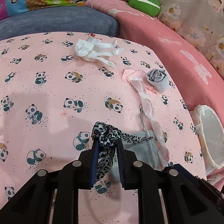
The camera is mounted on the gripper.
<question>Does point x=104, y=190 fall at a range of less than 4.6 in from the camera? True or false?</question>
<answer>False</answer>
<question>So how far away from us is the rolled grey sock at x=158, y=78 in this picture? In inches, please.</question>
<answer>Roughly 10.0 in.</answer>
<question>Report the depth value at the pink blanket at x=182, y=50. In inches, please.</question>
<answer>I'd say 19.1 in.</answer>
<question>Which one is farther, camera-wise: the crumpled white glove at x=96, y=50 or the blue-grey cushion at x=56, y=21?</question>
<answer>I think the blue-grey cushion.</answer>
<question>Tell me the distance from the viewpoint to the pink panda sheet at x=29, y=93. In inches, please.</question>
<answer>Roughly 7.0 in.</answer>
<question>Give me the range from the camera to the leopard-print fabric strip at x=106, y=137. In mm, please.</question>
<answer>113 mm or so.</answer>
